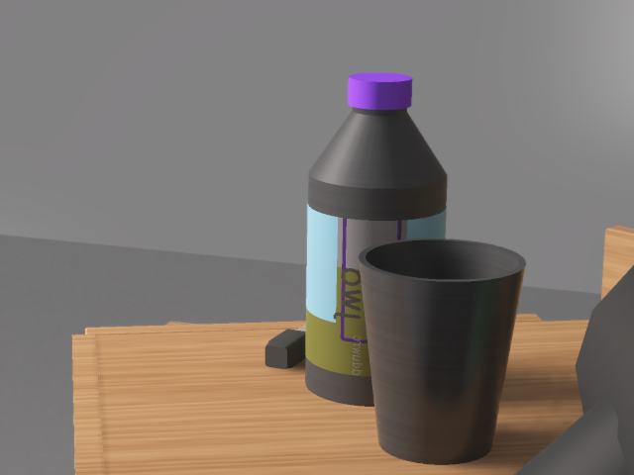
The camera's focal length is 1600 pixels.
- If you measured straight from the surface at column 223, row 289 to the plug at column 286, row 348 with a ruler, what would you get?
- Close to 466.0 centimeters.
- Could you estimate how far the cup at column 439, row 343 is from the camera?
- I'd say 66.7 centimeters.
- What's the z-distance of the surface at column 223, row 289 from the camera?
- Around 545.0 centimeters.
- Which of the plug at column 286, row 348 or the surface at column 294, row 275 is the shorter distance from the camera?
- The plug at column 286, row 348 is closest.
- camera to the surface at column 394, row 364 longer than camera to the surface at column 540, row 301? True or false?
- False.
